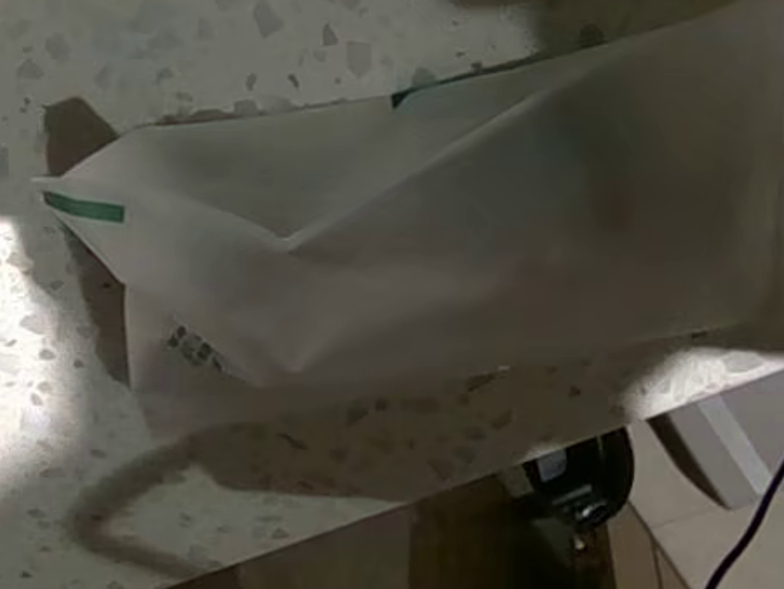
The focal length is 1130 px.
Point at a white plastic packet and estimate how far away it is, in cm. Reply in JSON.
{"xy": [514, 216], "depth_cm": 13.9}
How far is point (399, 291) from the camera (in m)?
0.142
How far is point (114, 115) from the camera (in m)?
0.152
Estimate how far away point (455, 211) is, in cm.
13.8
